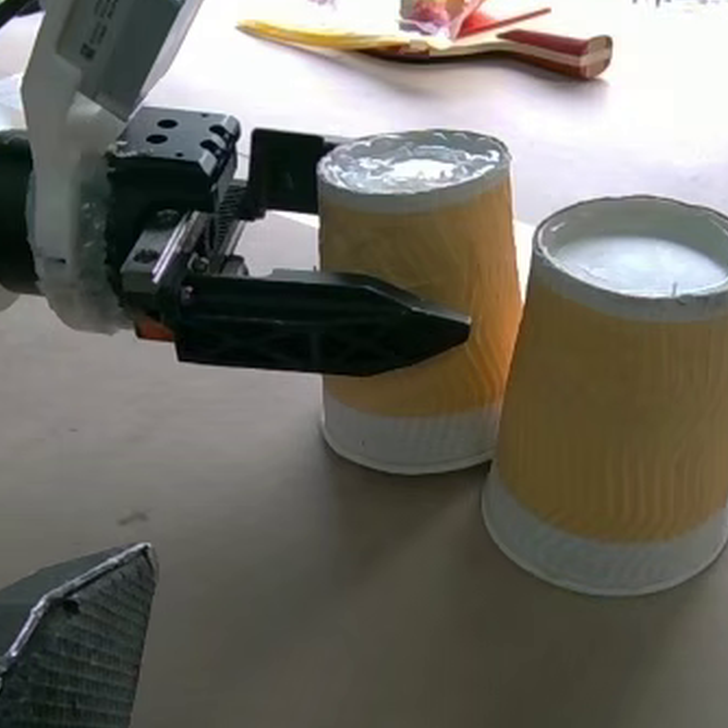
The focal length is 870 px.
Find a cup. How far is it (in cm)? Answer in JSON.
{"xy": [609, 482], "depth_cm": 22.2}
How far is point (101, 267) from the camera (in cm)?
23.9
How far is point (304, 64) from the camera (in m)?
0.591
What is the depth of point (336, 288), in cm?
23.3
